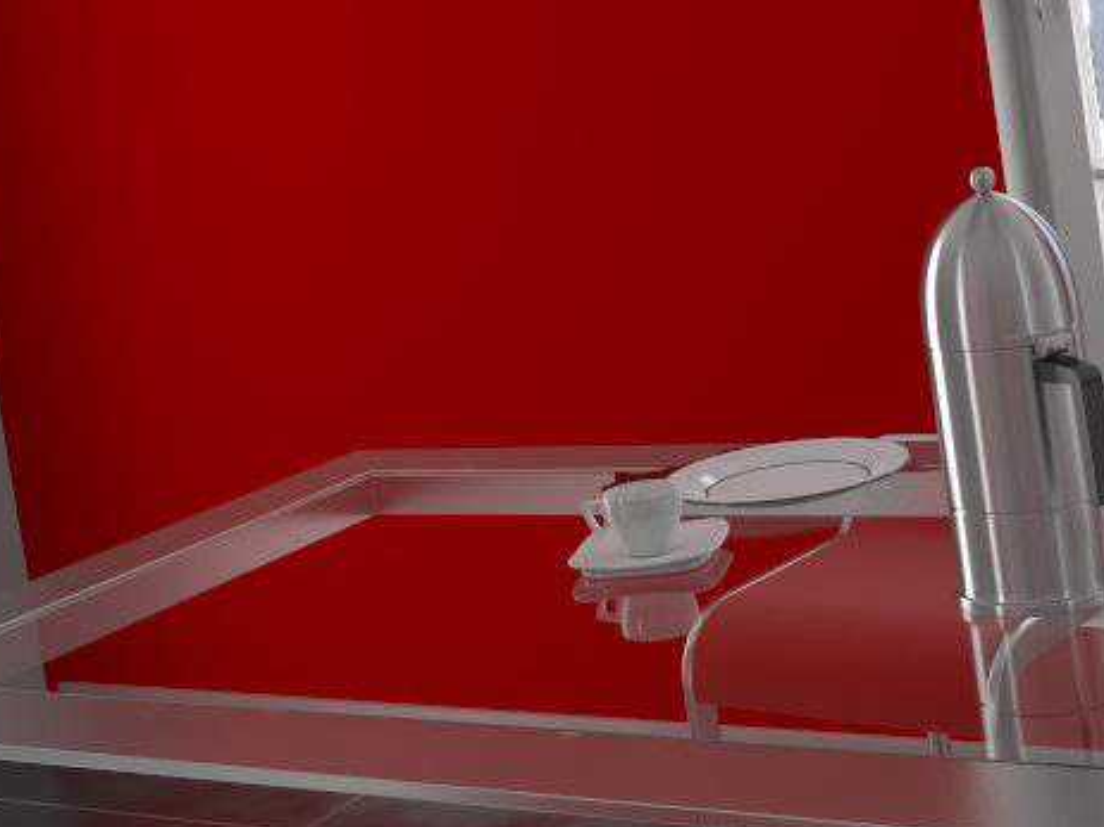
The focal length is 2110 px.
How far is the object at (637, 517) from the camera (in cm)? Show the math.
Edges: (601, 502), (682, 502)
Physical size ≈ 6.3 cm
Apparent size = 682 − 601 = 81 px
Depth = focal length × physical size ÷ apparent size = 2110 × 6.3 ÷ 81 = 164.1 cm
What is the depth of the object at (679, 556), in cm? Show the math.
Edges: (571, 555), (725, 539)
Physical size ≈ 12.0 cm
Apparent size = √((725 − 571)² + (555 − 539)²) = 155 px
Depth = focal length × physical size ÷ apparent size = 2110 × 12.0 ÷ 155 = 163.4 cm
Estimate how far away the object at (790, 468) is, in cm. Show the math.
Edges: (678, 486), (908, 452)
Physical size ≈ 20.0 cm
Apparent size = √((908 − 678)² + (486 − 452)²) = 232 px
Depth = focal length × physical size ÷ apparent size = 2110 × 20.0 ÷ 232 = 181.9 cm
